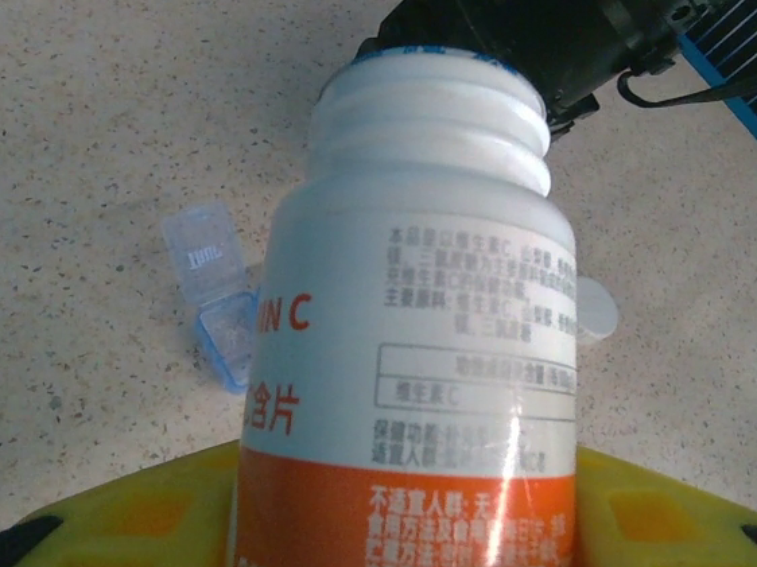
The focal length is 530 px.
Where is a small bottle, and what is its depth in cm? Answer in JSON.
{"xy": [410, 435], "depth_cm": 5.3}
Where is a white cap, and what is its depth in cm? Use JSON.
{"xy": [596, 305], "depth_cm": 32.3}
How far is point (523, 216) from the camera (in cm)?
6.3
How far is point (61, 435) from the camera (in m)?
0.200
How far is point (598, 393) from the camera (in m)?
0.309
